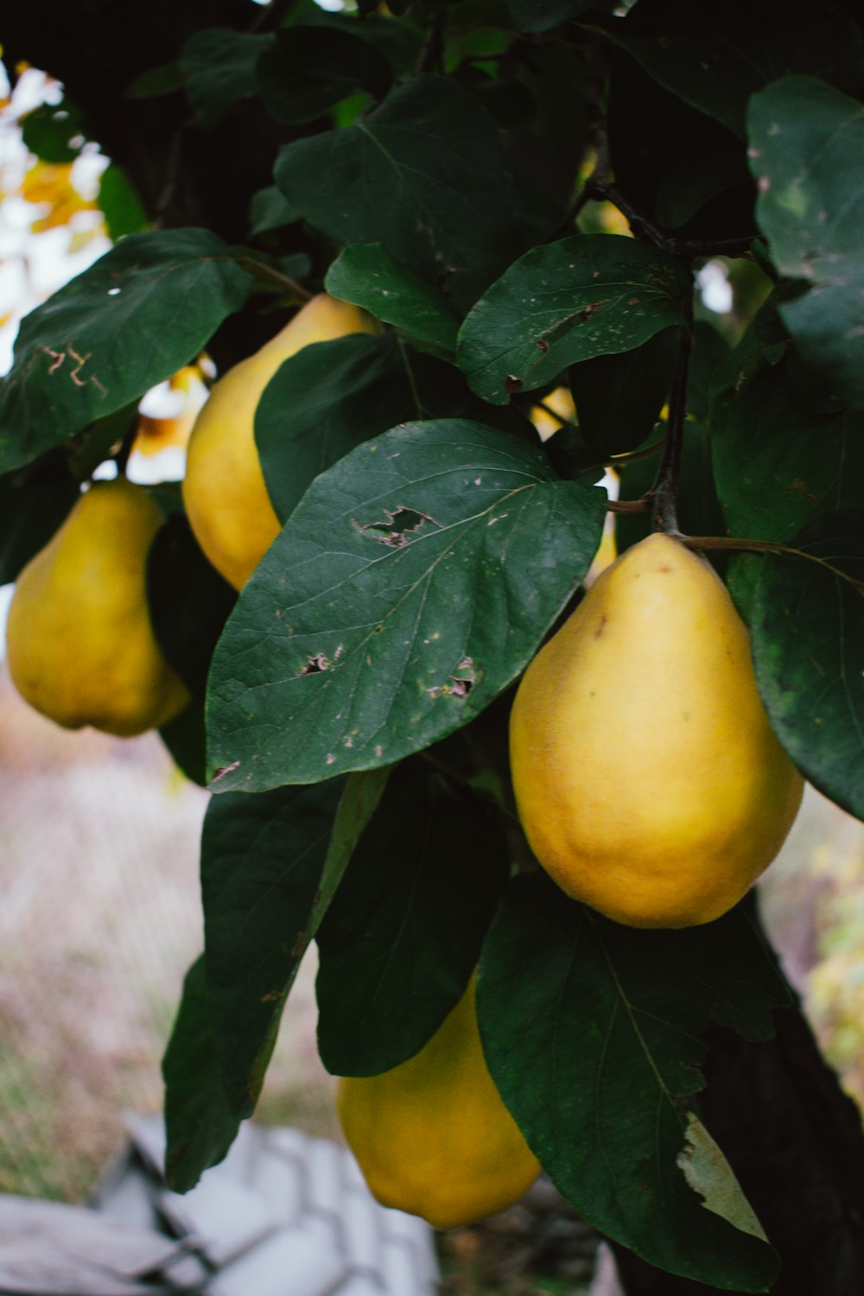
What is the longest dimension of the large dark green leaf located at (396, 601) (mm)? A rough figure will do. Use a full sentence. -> At its longest, the large dark green leaf located at (396, 601) measures roughly 108 mm.
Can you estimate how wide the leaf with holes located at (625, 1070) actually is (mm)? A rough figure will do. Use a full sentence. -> The span of the leaf with holes located at (625, 1070) from edge to edge is 85 mm.
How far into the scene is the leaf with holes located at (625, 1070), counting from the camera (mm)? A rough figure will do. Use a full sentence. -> The leaf with holes located at (625, 1070) lies at roughly 486 mm from the camera.
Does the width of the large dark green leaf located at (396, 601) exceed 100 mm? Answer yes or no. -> No
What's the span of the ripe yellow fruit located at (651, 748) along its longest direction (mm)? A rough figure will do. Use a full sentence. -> Physically, the ripe yellow fruit located at (651, 748) is about 92 mm in length.
